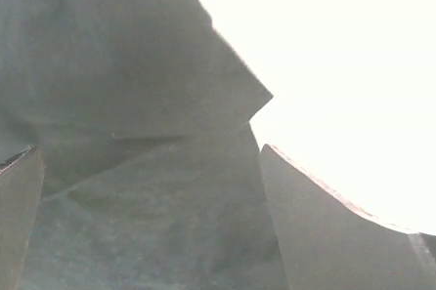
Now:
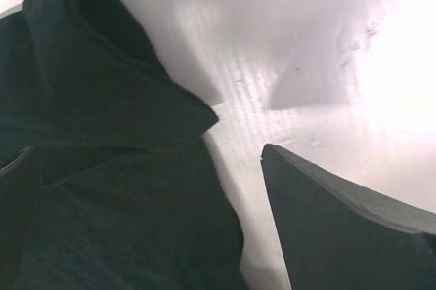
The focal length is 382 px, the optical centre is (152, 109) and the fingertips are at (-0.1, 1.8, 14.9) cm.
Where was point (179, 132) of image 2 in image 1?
[226, 113]
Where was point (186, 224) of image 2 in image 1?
[215, 222]
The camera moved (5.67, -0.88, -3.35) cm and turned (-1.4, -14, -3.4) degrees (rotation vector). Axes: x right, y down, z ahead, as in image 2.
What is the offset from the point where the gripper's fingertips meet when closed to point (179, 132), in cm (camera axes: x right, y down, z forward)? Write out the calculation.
Match in image 1: (226, 113)
Lens distortion: small
Without the rotation = (226, 113) rotated by (1.4, 14, 3.4) degrees = (330, 111)
Parallax in x = 330 - 179 = 151 px
Pixels from centre = 330 - 152 = 178 px
Depth = (focal length * move right - pixels from centre * move ahead) / parallax = (382 * 5.67 - 178 * (-3.35)) / 151 = (2165.94 - (-596.3)) / 151 = 2762.24 / 151 = 18.3 cm
Right of the camera = (x - centre x) * depth / focal length = (179 - 152) * 18.3 / 382 = 1.3 cm
Down from the camera = (y - centre y) * depth / focal length = (132 - 109) * 18.3 / 382 = 1.1 cm
From the fingertips = (right, down, depth) - fingertips = (1.3, 1.1, 18.3) - (-0.1, 1.8, 14.9) = (1.4, -0.7, 3.4) cm
Between the fingers? no
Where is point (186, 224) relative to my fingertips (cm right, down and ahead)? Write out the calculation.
Match in image 1: (215, 222)
Lens distortion: small
Without the rotation = (215, 222) rotated by (1.4, 14, 3.4) degrees = (309, 226)
Parallax in x = 309 - 186 = 123 px
Pixels from centre = 309 - 152 = 157 px
Depth = (focal length * move right - pixels from centre * move ahead) / parallax = (382 * 5.67 - 157 * (-3.35)) / 123 = (2165.94 - (-525.95)) / 123 = 2691.89 / 123 = 21.9 cm
Right of the camera = (x - centre x) * depth / focal length = (186 - 152) * 21.9 / 382 = 1.9 cm
Down from the camera = (y - centre y) * depth / focal length = (224 - 109) * 21.9 / 382 = 6.6 cm
From the fingertips = (right, down, depth) - fingertips = (1.9, 6.6, 21.9) - (-0.1, 1.8, 14.9) = (2.0, 4.8, 7.0) cm
Between the fingers? no
